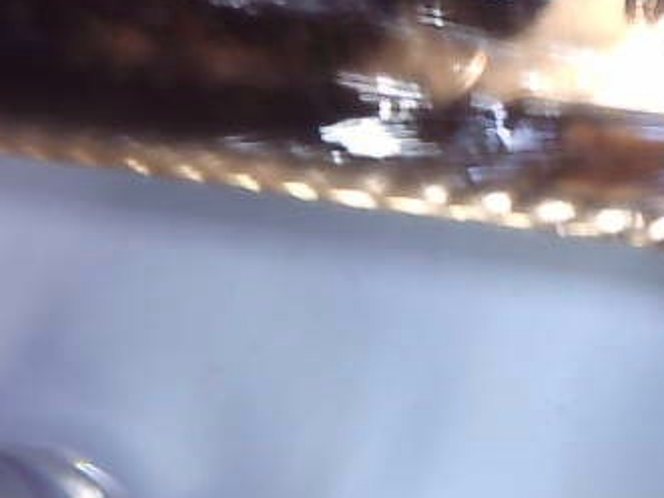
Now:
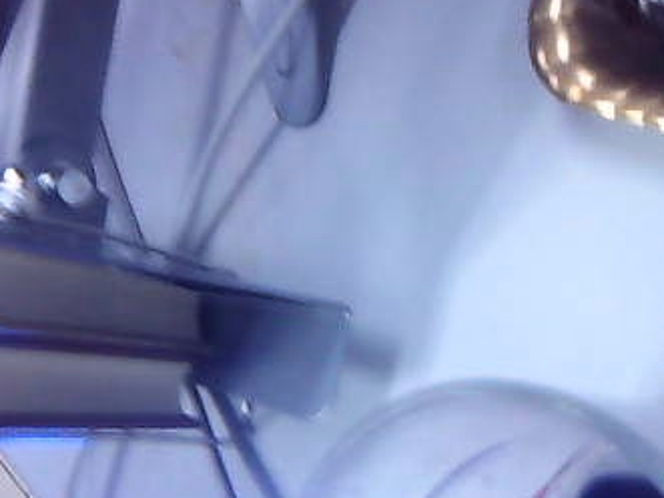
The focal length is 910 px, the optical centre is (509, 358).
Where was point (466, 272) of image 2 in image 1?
out of view
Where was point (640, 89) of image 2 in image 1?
out of view
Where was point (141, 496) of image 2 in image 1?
out of view
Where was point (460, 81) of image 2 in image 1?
out of view
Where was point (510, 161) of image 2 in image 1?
out of view
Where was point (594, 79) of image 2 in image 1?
out of view
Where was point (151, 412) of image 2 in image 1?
out of view
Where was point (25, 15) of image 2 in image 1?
out of view
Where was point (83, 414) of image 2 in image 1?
out of view
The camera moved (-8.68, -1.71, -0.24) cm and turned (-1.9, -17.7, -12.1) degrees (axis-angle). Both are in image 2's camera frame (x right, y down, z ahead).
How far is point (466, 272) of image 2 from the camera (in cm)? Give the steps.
Match in image 1: out of view, so can't triangulate
Estimated depth ≈ 24.2 cm
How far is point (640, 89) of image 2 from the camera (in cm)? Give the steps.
Match in image 1: out of view, so can't triangulate
Estimated depth ≈ 19.6 cm
